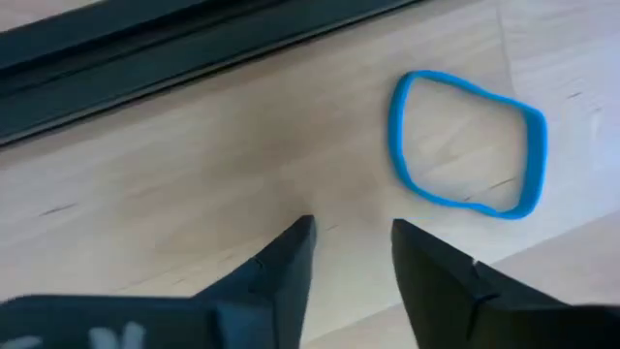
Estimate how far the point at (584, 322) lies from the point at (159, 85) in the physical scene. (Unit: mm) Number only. 92
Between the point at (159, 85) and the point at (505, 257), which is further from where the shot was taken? point at (505, 257)
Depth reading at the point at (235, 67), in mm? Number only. 82
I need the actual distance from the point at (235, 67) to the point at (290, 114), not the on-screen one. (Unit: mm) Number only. 19
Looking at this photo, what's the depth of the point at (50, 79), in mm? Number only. 75
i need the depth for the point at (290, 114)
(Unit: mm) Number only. 85
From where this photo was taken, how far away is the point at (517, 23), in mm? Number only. 88
